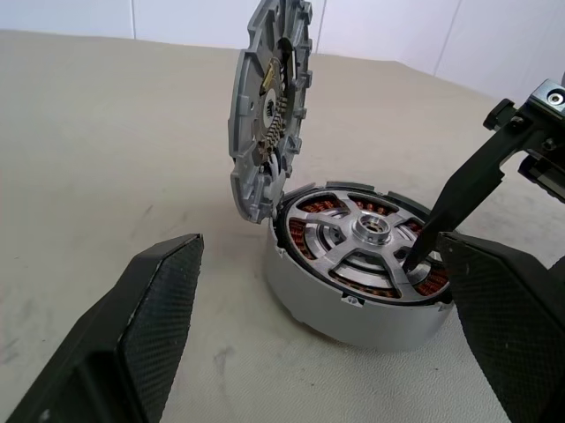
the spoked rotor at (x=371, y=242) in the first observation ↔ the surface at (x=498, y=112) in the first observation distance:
85 millimeters.
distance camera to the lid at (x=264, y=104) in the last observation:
132 millimeters.
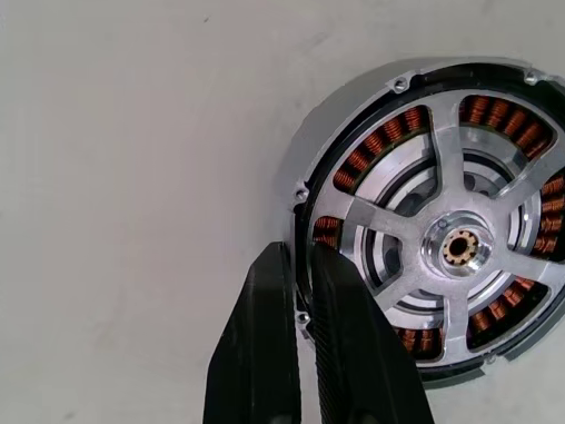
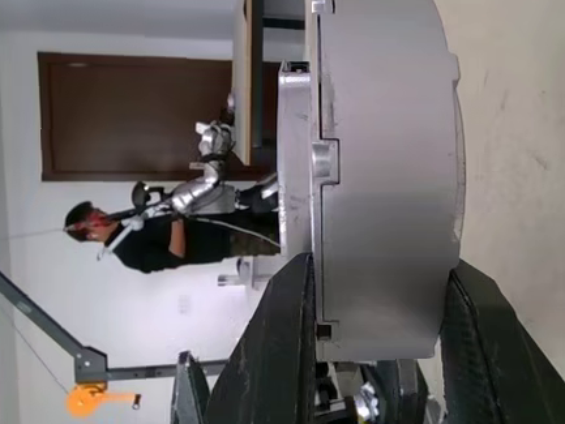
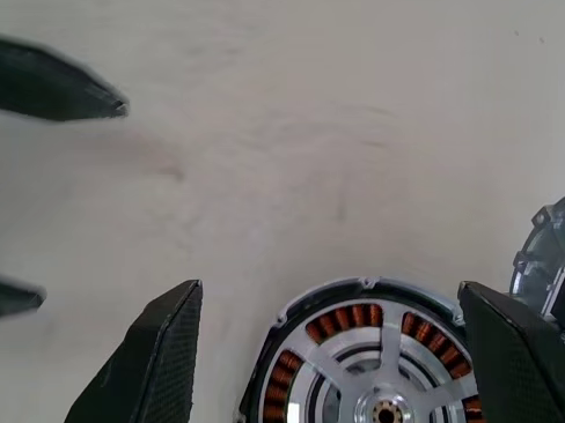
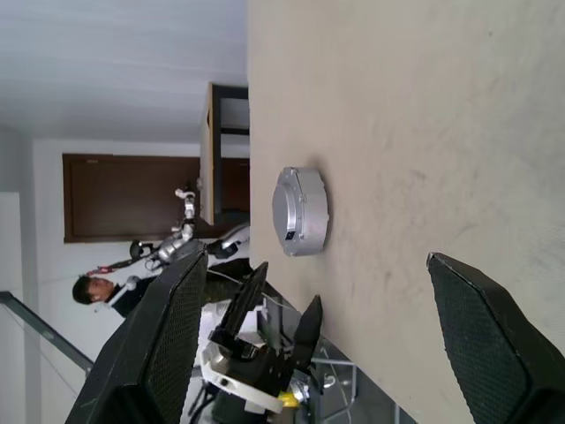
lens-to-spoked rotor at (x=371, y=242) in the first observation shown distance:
164 millimeters.
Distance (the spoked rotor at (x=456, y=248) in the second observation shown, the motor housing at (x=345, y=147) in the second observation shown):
38 millimeters.
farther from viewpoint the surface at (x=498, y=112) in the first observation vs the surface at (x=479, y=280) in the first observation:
The surface at (x=498, y=112) in the first observation.
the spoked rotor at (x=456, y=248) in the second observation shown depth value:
110 millimeters.
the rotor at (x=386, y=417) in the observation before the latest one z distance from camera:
139 millimeters.
